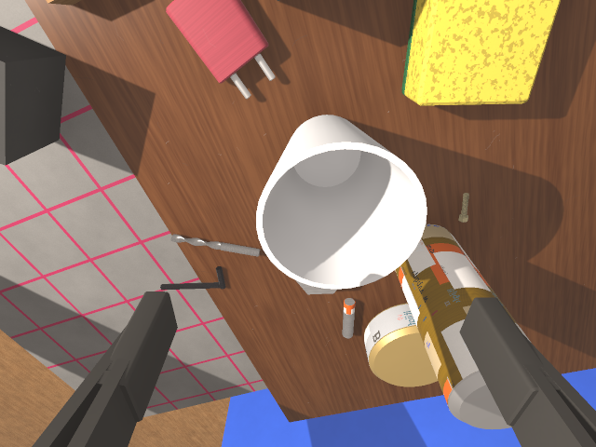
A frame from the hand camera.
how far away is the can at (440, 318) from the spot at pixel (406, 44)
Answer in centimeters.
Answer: I'd say 16.5 centimeters.
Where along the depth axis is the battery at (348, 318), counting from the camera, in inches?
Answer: Its depth is about 12.1 inches.
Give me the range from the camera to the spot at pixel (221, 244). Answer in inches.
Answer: It's roughly 10.7 inches from the lens.
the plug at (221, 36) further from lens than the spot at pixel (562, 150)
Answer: no
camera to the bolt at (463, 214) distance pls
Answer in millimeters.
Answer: Depth: 256 millimeters.
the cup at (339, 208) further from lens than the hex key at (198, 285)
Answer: no
